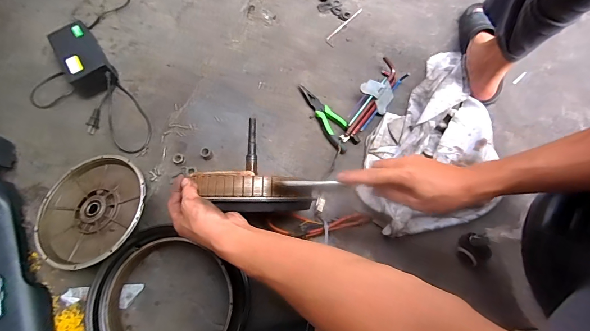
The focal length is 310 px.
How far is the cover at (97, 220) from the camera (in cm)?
59.9
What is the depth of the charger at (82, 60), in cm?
71.9
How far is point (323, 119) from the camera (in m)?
0.704
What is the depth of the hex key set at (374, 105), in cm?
71.9
